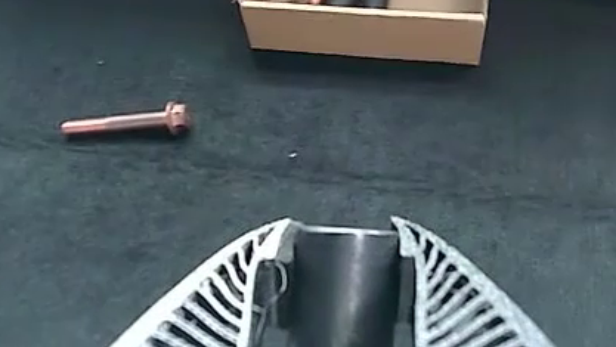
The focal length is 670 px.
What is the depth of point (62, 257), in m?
0.369
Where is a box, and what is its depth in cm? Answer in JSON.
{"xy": [362, 30], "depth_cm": 42.5}
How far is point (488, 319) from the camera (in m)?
0.102
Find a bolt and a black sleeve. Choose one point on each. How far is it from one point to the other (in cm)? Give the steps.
Bolt: pixel (126, 123), depth ≈ 40.8 cm
Black sleeve: pixel (339, 340), depth ≈ 12.2 cm
Difference in the image plane ≈ 14.4 cm
Depth difference = 40.8 − 12.2 = 28.6 cm
Distance = √(difference in the image plane² + depth difference²) = √(14.4² + 28.6²) = 32.0 cm
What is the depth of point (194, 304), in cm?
10.5
